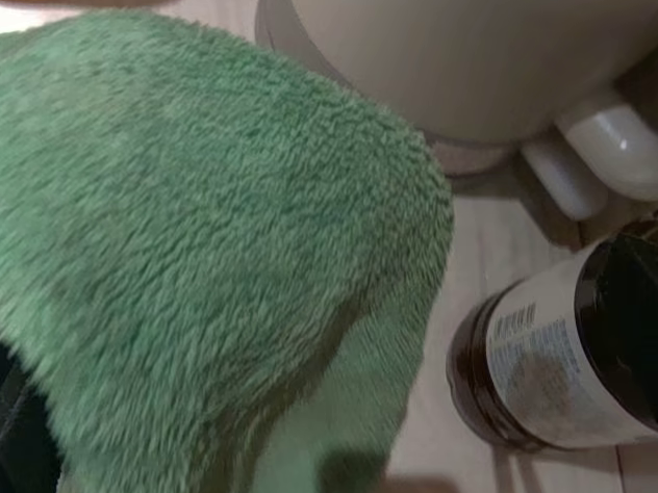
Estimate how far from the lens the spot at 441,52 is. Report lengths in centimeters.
20.6 centimeters.
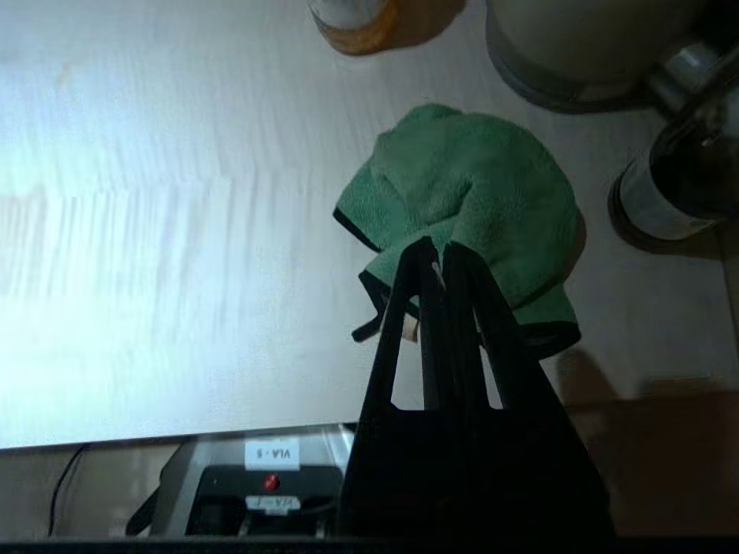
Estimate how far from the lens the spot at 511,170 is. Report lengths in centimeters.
29.5 centimeters.
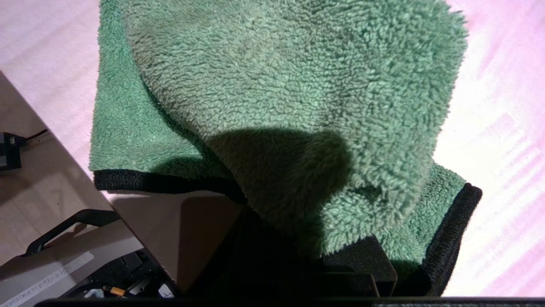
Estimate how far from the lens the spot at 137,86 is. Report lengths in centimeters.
11.3 centimeters.
